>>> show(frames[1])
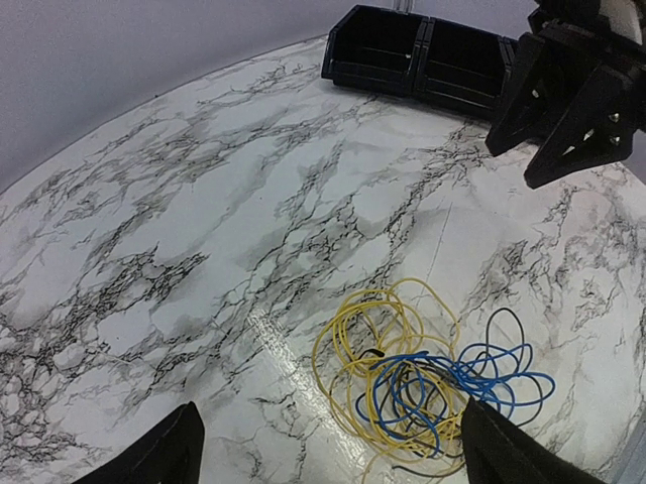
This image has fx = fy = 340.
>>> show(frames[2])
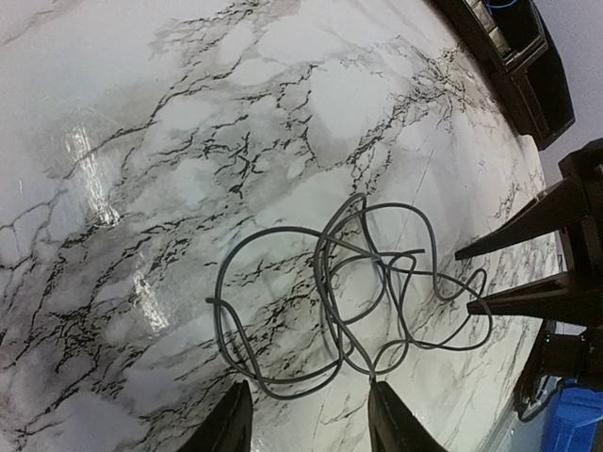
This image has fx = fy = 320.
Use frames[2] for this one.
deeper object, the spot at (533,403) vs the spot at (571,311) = The spot at (533,403).
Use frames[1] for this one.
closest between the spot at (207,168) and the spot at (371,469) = The spot at (371,469).
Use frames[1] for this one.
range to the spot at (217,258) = 29.1cm.
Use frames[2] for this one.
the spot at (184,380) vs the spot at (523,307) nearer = The spot at (184,380).
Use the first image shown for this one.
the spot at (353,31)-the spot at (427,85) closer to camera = The spot at (427,85).
